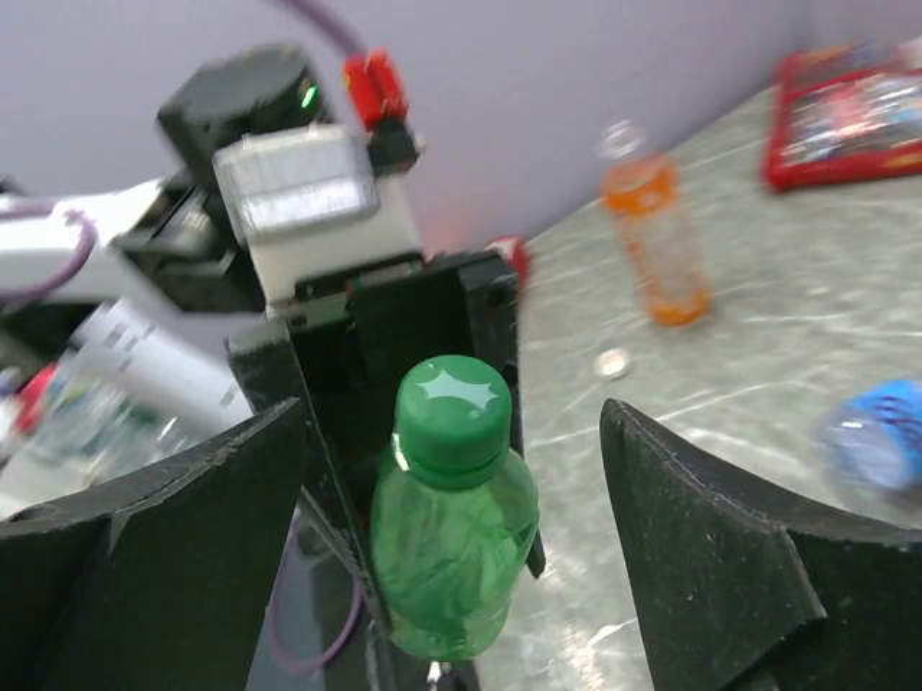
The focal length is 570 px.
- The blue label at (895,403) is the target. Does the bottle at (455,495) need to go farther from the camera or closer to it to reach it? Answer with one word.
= farther
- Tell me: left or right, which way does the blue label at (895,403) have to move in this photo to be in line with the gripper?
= left
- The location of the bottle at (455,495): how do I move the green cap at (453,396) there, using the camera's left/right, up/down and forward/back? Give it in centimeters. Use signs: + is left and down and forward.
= [0.0, 3.0, 1.6]
